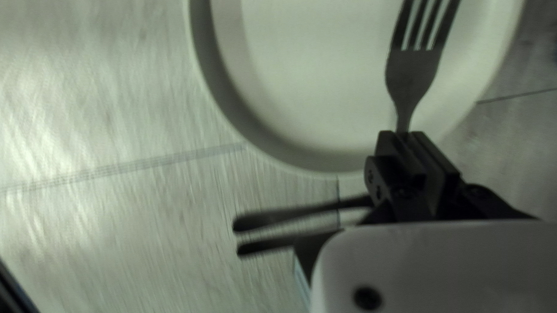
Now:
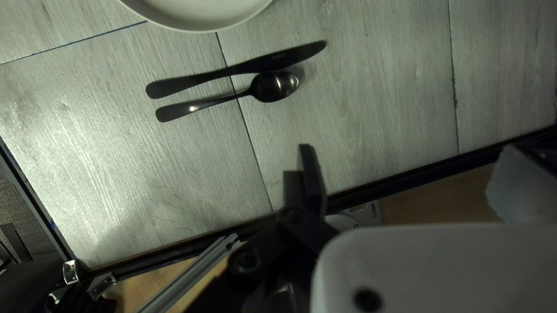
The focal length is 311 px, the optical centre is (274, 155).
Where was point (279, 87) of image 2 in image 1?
hidden
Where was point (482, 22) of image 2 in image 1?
out of view
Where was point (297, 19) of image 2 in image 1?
hidden
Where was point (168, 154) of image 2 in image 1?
[239, 289]
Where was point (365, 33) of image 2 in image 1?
[501, 171]
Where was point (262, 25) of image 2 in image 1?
hidden
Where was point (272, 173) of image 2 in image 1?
hidden
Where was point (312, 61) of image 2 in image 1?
hidden
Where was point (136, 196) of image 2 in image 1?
out of view
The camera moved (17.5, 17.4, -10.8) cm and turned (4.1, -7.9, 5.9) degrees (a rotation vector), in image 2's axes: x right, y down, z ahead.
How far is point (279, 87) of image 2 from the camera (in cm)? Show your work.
In image 1: hidden, so can't triangulate
Depth by eye ~ 40.2 cm
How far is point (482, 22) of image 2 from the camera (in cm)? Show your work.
In image 1: out of view, so can't triangulate
Depth by eye ~ 41.9 cm
